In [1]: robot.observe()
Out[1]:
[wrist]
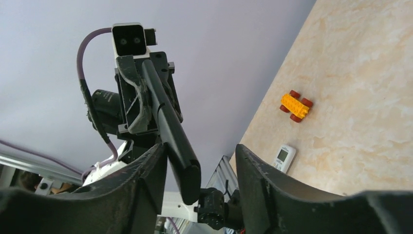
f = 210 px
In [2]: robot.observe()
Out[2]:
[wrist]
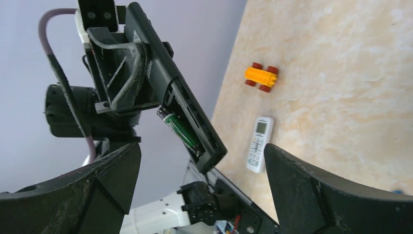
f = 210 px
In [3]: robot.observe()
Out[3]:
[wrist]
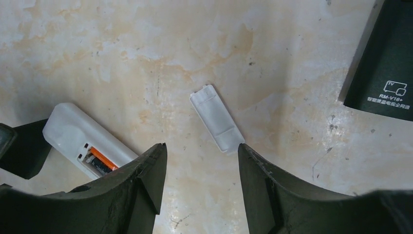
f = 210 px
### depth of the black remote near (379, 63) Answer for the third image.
12.0 centimeters

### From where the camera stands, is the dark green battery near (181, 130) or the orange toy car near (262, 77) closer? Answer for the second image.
the dark green battery

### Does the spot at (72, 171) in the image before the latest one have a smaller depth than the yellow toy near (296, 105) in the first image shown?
yes

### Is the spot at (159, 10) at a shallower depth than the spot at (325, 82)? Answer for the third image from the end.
no

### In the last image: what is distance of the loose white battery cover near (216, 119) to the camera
17.7 centimeters

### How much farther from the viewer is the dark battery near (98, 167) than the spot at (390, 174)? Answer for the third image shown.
7.1 centimeters

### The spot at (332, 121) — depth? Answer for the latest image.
14.8 centimeters

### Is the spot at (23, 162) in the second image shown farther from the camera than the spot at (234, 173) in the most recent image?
yes

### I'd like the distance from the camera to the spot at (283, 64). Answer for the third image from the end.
71.6 centimeters

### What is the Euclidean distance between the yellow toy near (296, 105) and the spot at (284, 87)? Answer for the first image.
14.2 centimeters

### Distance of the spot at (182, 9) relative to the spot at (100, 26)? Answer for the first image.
26.5 centimeters

